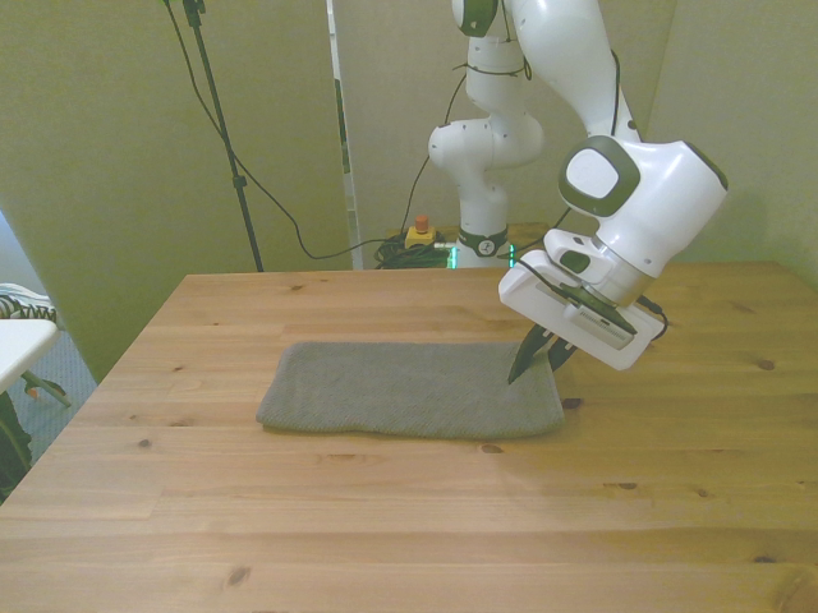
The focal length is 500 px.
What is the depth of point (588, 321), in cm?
61.2
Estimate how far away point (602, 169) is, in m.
0.562
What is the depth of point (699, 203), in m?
0.516
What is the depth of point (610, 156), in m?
0.559
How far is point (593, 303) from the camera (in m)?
0.588
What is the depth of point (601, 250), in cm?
56.5
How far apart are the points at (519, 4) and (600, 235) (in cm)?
34.8
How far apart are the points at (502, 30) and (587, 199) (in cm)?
39.5
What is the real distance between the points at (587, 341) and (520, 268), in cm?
13.0
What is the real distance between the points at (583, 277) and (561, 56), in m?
0.307
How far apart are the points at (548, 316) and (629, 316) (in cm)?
9.4
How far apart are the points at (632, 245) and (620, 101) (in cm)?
25.9
